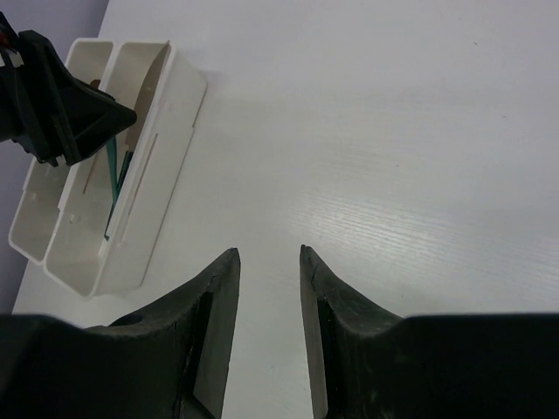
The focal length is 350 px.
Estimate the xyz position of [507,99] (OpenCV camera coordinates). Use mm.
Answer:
(160, -79, 241)

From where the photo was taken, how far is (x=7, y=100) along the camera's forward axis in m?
0.239

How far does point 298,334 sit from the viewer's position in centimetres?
28.3

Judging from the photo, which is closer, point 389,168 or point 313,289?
point 313,289

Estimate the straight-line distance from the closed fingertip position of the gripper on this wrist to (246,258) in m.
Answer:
0.174

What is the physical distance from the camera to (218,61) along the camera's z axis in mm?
385

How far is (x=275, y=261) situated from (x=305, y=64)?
0.189m

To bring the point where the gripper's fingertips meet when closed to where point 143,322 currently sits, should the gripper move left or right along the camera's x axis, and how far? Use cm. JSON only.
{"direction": "left", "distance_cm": 2.4}

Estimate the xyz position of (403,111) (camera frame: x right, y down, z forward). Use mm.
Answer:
(98, -80, 275)

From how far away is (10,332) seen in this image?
0.033 metres

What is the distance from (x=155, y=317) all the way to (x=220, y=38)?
38.6cm

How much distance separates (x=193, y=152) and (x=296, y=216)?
0.489 ft

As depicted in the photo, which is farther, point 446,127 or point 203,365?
point 446,127

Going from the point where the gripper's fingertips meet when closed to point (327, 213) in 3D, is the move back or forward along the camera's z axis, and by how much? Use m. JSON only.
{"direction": "forward", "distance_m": 0.141}

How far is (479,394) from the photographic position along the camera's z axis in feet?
0.097

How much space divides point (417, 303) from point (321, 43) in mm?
245

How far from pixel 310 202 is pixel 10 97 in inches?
9.22

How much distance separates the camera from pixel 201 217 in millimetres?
355

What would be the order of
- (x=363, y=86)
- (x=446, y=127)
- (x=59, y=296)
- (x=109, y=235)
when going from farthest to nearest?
(x=59, y=296) → (x=109, y=235) → (x=363, y=86) → (x=446, y=127)

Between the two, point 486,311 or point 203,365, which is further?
point 486,311

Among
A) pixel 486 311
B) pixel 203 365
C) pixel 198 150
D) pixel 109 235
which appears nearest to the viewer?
pixel 203 365

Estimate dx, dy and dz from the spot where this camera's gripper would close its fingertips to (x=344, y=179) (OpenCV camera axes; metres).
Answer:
(0.058, -0.046, 0.139)

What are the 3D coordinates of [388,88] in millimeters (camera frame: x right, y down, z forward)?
(89, -102, 285)

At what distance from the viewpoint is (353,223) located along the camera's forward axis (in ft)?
0.913

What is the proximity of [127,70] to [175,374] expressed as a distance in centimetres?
40.8

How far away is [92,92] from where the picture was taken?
0.935ft

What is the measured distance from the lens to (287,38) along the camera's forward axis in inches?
13.56
